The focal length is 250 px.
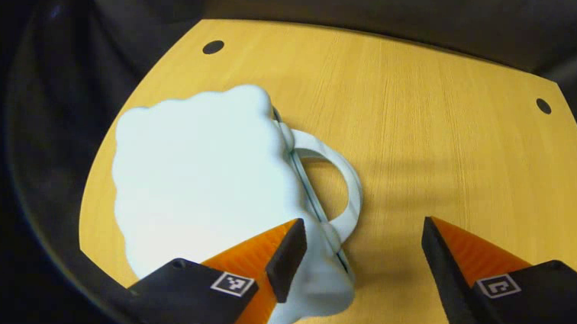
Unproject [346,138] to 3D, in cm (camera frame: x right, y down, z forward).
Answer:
(8.7, -4.1, 36.2)

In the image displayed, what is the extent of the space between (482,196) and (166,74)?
2.246 feet

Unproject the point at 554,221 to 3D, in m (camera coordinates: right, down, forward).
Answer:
(0.456, 0.163, 0.234)

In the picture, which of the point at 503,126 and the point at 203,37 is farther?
the point at 203,37

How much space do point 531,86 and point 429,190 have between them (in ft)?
1.565

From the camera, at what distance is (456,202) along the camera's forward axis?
0.960 ft

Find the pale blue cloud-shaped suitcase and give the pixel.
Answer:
(204, 182)

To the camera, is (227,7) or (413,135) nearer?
(413,135)

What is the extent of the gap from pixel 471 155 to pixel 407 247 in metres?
0.206

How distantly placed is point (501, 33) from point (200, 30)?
77.9 cm

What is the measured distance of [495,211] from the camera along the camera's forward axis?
0.896 feet

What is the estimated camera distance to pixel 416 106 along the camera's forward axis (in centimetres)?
37.4

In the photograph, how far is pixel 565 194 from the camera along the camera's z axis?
0.243 meters

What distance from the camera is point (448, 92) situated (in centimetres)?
37.9

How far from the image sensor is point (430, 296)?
0.247m

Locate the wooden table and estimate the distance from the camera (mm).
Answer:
(444,144), 335 mm

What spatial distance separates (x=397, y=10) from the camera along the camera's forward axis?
372mm

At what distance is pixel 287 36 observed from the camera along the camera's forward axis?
0.499 metres

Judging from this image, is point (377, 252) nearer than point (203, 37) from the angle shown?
Yes
